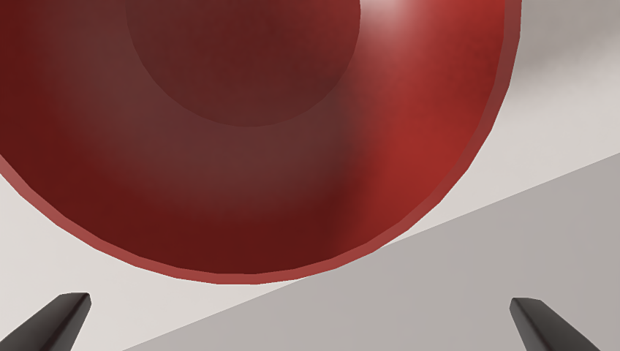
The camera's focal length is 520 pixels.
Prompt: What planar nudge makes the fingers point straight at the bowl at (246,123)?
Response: left by 1.5cm and up by 1.9cm

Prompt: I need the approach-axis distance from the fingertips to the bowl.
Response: 4.7cm

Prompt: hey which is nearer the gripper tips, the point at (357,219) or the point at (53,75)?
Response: the point at (357,219)

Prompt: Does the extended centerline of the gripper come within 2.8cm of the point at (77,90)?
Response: no

